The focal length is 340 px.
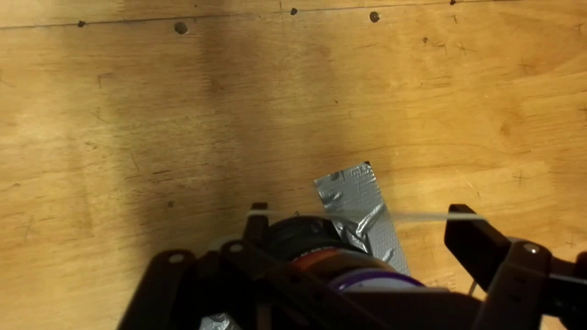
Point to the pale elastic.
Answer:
[422, 217]

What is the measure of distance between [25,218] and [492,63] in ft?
1.26

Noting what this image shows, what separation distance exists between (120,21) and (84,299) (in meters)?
0.20

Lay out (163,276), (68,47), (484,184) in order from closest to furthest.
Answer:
(163,276), (68,47), (484,184)

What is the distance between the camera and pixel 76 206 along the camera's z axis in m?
0.23

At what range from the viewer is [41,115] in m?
0.23

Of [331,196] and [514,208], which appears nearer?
[331,196]

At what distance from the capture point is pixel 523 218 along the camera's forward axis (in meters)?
0.29

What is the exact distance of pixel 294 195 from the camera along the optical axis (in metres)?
0.26

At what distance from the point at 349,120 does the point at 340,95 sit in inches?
0.84

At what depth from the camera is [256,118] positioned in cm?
25.7

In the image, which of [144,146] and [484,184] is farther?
[484,184]

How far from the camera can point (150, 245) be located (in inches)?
9.22

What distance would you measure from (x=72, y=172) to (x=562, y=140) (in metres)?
0.40

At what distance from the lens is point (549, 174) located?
29.9cm

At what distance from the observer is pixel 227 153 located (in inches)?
9.87

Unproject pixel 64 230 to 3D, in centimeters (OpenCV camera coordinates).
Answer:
(-15.5, 4.3, 22.6)

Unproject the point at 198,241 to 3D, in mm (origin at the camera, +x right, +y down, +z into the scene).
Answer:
(-69, 53, 240)
